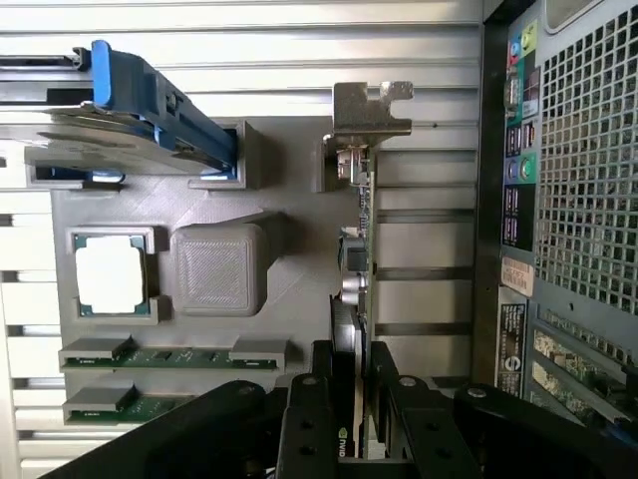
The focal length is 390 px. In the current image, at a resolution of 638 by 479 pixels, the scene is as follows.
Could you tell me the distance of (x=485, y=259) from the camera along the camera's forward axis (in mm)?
249

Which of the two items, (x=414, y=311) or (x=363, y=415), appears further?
(x=414, y=311)

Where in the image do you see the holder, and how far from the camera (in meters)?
(219,264), 0.121 meters

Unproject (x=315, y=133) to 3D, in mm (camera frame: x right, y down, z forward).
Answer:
(-2, -72, 255)

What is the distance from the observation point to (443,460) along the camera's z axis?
72 millimetres

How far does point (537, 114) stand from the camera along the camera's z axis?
20.2cm

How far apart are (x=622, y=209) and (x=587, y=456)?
0.108 m

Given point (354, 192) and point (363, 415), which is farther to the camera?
point (354, 192)

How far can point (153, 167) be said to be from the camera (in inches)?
8.65

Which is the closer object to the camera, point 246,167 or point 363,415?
point 363,415

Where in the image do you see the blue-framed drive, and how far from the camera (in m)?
(151, 100), 0.110 m

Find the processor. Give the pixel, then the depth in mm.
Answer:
(110, 276), 251 mm

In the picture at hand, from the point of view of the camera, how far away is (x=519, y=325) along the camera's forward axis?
25.3cm

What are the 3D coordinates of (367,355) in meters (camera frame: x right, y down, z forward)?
(0.017, 0.039, 0.137)

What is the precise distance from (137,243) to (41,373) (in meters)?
0.130

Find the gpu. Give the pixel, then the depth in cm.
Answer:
(357,268), 14.9 cm

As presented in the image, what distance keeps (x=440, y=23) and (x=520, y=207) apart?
0.130 meters

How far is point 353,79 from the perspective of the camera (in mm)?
256

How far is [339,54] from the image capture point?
0.835 feet

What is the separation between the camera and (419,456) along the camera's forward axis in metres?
0.074

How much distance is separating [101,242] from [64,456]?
0.569 ft
